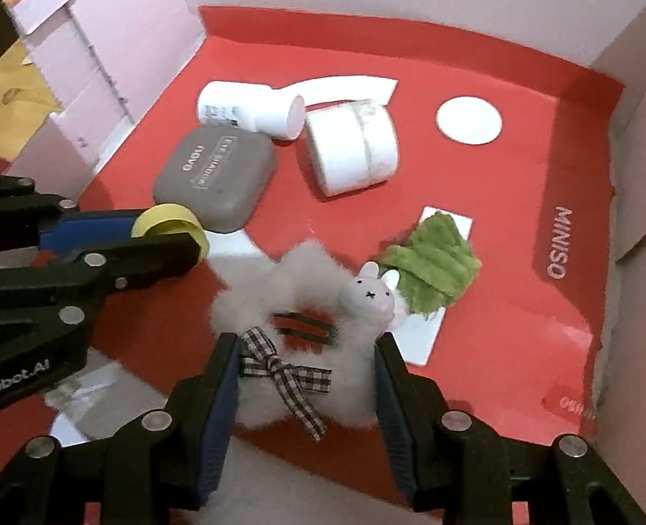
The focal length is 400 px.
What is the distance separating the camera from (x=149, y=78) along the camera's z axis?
0.210 metres

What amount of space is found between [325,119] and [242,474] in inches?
4.96

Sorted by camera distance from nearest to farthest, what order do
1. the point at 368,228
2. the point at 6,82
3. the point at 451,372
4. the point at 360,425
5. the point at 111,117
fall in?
the point at 360,425
the point at 451,372
the point at 368,228
the point at 111,117
the point at 6,82

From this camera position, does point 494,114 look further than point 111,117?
No

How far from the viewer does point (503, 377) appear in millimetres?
125

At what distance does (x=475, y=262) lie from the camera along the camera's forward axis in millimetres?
123

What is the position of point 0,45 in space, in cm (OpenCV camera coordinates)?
(-97.3, -64.6, 77.9)

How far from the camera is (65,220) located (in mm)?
124

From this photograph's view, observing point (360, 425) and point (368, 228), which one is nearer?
point (360, 425)

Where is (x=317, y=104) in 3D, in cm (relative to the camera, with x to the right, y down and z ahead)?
(-0.2, -8.2, 19.7)

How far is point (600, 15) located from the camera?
0.402ft

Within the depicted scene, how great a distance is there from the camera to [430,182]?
0.168 metres

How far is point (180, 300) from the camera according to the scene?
0.511 ft

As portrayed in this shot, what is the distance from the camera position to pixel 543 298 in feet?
0.449

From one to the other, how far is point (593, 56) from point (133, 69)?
249mm

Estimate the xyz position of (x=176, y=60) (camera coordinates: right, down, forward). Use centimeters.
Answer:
(-9.5, -13.0, 22.4)

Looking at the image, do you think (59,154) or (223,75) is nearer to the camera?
(59,154)

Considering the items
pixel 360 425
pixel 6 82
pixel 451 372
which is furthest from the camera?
pixel 6 82

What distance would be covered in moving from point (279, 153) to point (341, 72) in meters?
0.065

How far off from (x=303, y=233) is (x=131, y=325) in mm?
82

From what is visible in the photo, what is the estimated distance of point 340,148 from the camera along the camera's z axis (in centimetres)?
14.3

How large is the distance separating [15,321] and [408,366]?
12.2 cm

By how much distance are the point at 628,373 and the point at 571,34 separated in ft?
0.491
